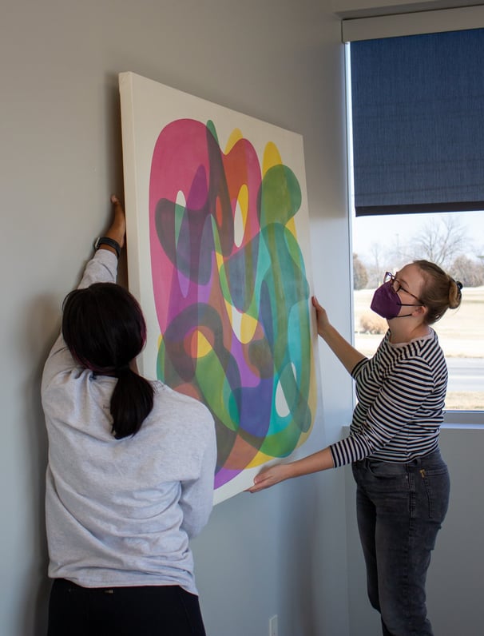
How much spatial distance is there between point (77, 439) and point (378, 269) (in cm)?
212

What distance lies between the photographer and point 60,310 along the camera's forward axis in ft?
4.73

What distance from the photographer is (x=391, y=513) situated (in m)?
2.14

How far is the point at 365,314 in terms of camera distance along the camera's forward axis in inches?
124

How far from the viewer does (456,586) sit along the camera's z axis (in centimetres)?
289

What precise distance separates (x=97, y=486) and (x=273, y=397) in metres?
0.91

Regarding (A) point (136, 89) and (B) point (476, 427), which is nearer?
(A) point (136, 89)

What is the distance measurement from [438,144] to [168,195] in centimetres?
175

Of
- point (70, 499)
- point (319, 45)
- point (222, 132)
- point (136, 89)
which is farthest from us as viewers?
point (319, 45)

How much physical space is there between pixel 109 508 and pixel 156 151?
826 mm

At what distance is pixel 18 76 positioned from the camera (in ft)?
4.34

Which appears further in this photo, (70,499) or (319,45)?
(319,45)

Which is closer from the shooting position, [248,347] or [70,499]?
[70,499]

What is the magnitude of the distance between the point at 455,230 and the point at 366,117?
0.65m

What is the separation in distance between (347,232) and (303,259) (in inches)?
31.4

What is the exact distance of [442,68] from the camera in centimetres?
300

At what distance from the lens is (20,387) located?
1.34m

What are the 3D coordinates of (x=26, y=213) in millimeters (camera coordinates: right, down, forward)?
(-422, -205, 1346)

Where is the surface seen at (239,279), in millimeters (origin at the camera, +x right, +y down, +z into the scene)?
(-8, -111, 1963)

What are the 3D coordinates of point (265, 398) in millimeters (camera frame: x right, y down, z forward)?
(71, 242, 2070)

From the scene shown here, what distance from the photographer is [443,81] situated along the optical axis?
300 centimetres

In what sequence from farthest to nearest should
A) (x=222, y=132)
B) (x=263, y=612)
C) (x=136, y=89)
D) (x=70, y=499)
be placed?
(x=263, y=612) → (x=222, y=132) → (x=136, y=89) → (x=70, y=499)

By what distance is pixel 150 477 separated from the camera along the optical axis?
1307 millimetres
